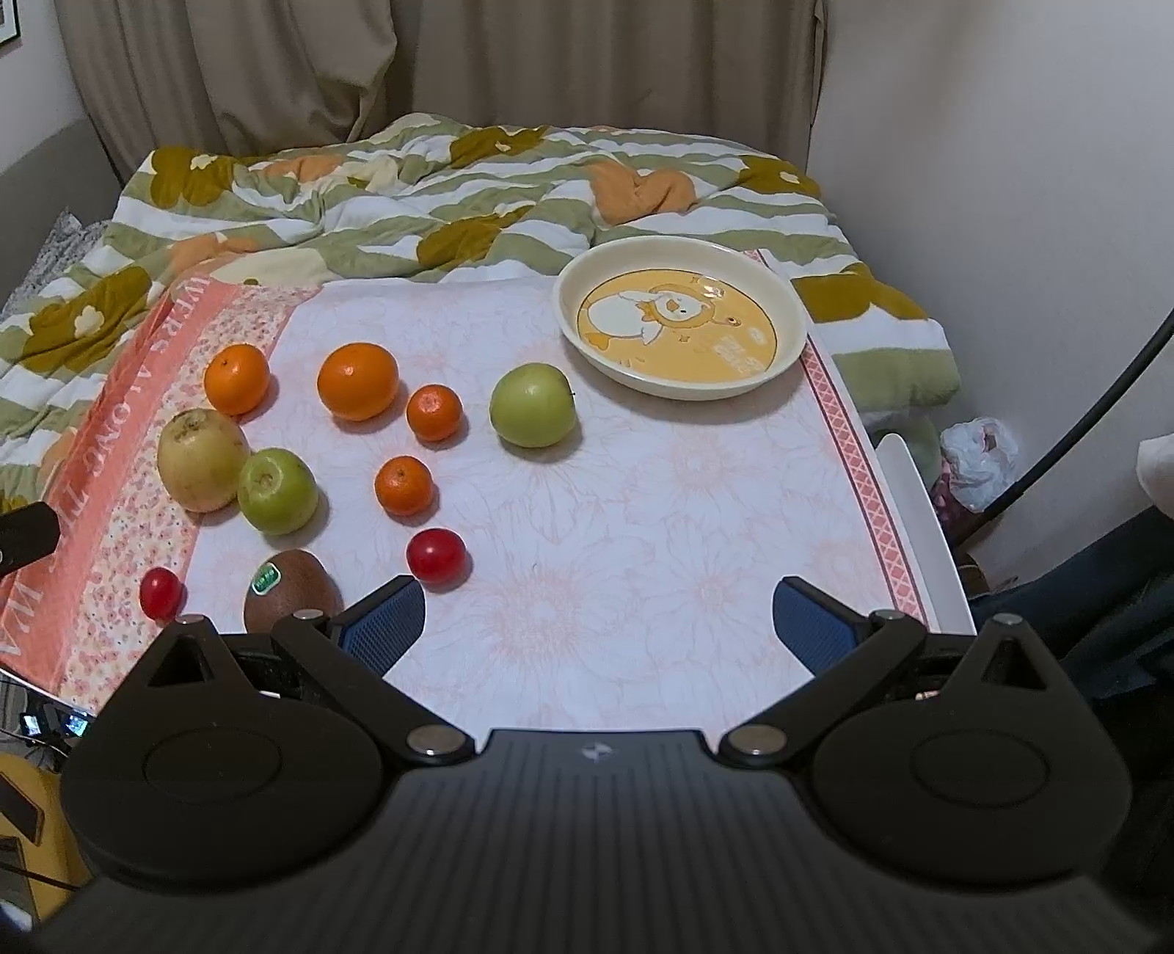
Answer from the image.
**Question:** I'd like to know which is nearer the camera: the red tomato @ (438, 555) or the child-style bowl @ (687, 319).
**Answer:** The nearer one is the red tomato.

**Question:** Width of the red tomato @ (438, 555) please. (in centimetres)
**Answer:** Something like 3.3 centimetres.

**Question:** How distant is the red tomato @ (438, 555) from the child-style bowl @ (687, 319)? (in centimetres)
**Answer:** Somewhere around 27.8 centimetres.

